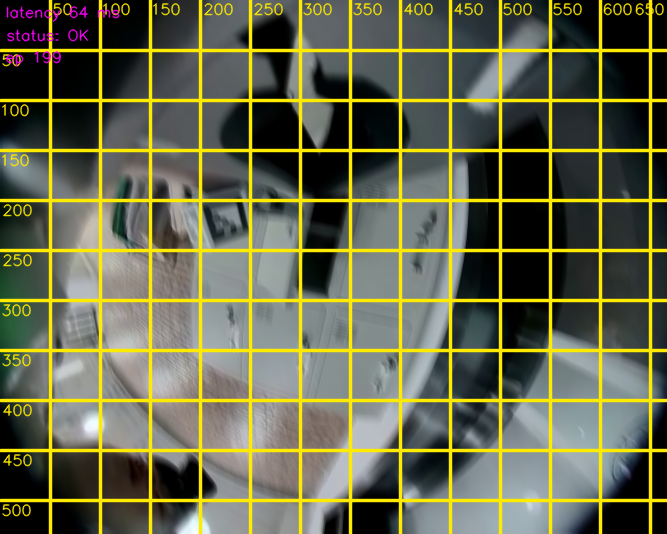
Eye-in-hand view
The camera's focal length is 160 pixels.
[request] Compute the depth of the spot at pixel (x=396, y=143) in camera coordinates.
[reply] 48 millimetres
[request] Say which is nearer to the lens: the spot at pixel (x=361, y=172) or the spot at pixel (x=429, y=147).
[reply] the spot at pixel (x=429, y=147)
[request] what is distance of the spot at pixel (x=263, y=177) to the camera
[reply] 73 millimetres
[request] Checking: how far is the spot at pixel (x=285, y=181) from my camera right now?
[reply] 80 millimetres
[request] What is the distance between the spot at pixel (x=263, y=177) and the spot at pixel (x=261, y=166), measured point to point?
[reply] 12 millimetres
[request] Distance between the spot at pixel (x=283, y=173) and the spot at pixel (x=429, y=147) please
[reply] 68 millimetres
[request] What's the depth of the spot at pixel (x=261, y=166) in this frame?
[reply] 62 millimetres
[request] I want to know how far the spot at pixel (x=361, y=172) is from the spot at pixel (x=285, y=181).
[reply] 42 millimetres
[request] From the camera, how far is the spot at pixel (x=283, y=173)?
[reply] 72 millimetres
